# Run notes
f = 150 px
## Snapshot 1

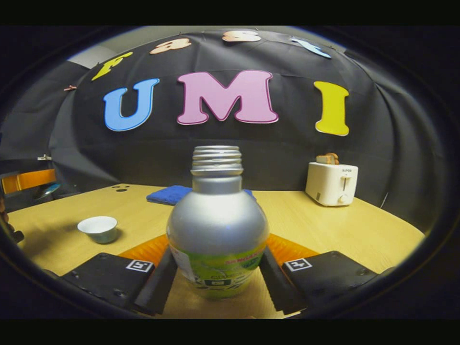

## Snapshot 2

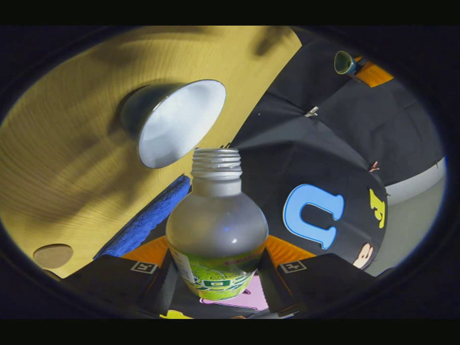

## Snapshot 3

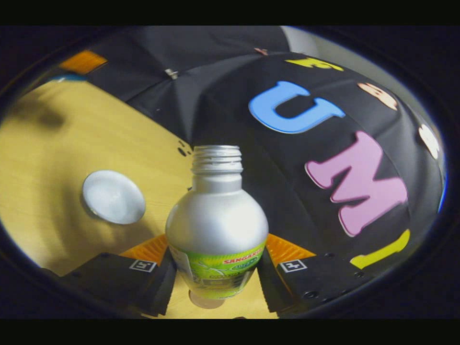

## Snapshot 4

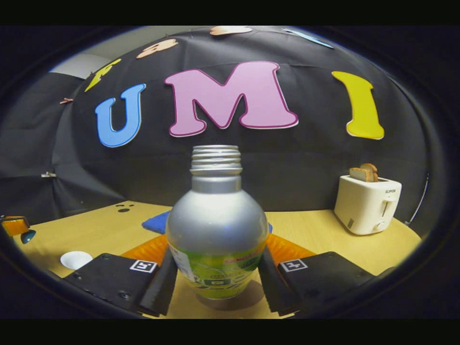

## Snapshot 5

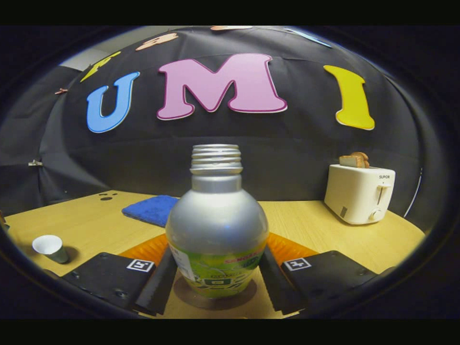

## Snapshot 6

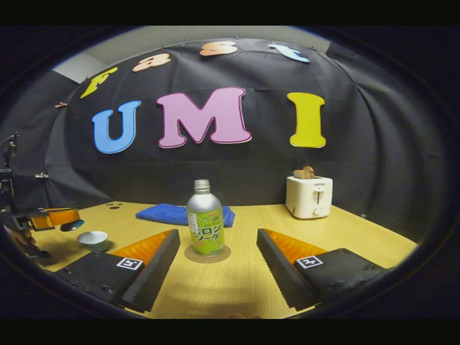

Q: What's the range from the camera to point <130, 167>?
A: 53.1 centimeters
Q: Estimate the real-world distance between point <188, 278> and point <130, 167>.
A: 56.9 centimeters
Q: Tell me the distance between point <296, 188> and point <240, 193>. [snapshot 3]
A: 37.5 centimeters
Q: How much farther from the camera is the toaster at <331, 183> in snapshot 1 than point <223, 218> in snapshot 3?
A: 28.3 centimeters
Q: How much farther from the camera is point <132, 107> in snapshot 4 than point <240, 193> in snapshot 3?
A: 26.5 centimeters
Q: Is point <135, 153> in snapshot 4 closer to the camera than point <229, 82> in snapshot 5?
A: no
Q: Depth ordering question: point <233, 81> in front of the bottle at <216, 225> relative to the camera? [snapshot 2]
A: no
